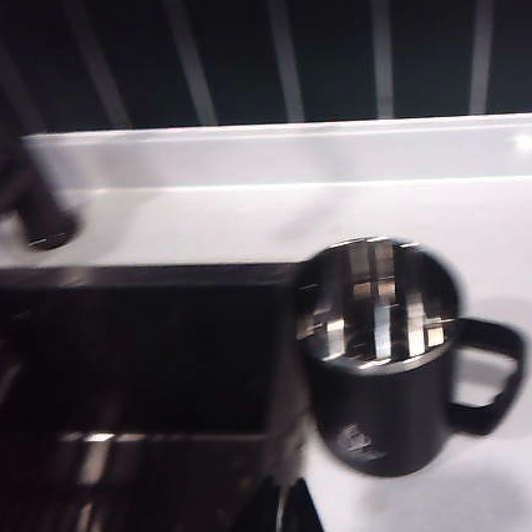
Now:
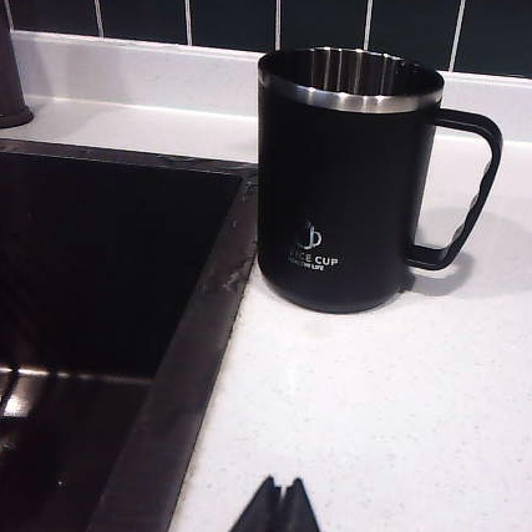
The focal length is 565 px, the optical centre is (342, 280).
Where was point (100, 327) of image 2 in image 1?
[178, 405]
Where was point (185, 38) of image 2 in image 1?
[207, 120]
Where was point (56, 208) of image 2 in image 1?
[122, 327]
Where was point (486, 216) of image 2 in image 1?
[526, 309]
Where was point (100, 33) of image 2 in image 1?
[126, 127]
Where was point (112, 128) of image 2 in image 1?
[156, 230]
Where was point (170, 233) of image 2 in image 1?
[226, 336]
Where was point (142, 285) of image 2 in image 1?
[209, 374]
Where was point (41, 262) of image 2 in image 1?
[118, 365]
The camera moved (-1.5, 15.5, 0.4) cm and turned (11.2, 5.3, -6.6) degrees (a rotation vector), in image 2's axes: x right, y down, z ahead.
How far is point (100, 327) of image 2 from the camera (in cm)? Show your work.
Same point in image 1: (178, 405)
Lens distortion: small
Corrected for the turn = (178, 405) rotated by (-11.2, -5.3, 6.6) degrees = (85, 509)
Disparity in y = 509 - 327 = 182 px
Pixels from centre = 509 - 280 = 229 px
Depth = (focal length · move down - pixels from centre · move ahead) / disparity = (565 · 15.5 - 229 · 0.4) / 182 = (8757.5 - 91.6) / 182 = 8665.9 / 182 = 47.6 cm
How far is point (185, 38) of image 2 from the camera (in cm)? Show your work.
Same point in image 1: (207, 120)
Lens distortion: small
Corrected for the turn = (207, 120) rotated by (-11.2, -5.3, 6.6) degrees = (170, 215)
Disparity in y = 215 - 38 = 177 px
Pixels from centre = 215 - 280 = -65 px
Depth = (focal length · move down - pixels from centre · move ahead) / disparity = (565 · 15.5 - (-65) · 0.4) / 177 = (8757.5 - (-26)) / 177 = 8783.5 / 177 = 49.6 cm
